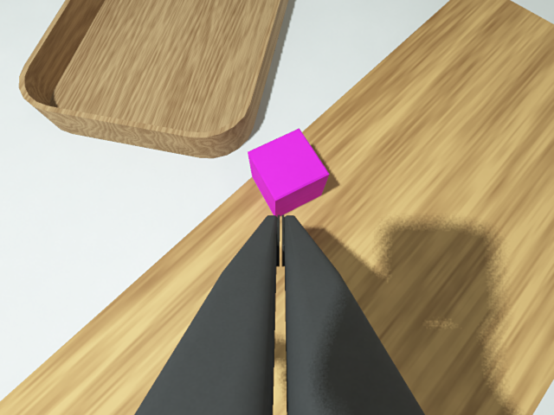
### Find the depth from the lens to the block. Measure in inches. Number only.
6.8

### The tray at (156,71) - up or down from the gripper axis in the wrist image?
up

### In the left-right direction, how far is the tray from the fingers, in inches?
4.1 left

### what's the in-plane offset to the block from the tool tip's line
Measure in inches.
0.2 right, 0.5 up

